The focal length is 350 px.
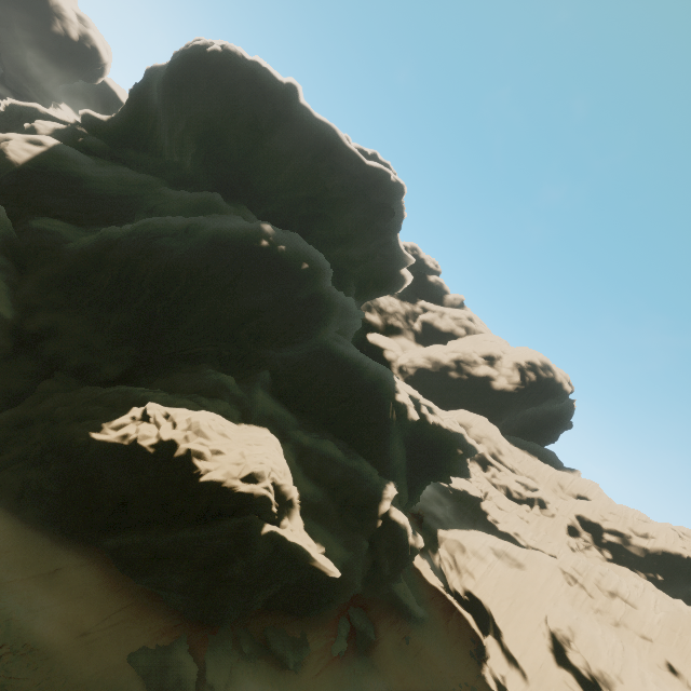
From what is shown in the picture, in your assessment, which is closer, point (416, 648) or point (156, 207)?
point (416, 648)

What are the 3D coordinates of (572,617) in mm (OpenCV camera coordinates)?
(23270, 27803, 35375)

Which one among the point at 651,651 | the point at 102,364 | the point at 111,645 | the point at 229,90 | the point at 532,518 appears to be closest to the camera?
the point at 111,645

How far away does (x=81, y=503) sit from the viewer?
1772 centimetres

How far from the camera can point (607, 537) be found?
52812 mm

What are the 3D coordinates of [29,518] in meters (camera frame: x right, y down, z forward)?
(-16.18, 8.88, 17.70)

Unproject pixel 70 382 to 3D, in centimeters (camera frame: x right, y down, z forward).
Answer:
(-1981, 269, 2491)

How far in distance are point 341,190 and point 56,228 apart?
32.3 m

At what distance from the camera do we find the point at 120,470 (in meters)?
17.3

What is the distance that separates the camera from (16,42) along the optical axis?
253ft

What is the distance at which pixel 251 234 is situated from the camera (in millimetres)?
31000

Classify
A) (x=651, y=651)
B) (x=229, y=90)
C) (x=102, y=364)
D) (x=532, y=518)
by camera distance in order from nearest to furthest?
(x=102, y=364) < (x=651, y=651) < (x=229, y=90) < (x=532, y=518)

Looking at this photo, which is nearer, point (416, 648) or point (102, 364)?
point (102, 364)

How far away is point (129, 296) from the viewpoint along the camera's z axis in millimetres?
28938

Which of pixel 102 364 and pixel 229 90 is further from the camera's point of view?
pixel 229 90

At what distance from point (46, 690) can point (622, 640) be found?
4712cm

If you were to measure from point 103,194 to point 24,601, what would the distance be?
37951mm

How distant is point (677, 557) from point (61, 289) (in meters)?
82.6

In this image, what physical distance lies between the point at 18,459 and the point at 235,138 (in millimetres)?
41689

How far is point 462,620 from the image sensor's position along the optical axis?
40219mm

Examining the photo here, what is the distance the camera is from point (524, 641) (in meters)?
35.5

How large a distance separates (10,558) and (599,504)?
73.8 metres

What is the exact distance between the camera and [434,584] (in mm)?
46031
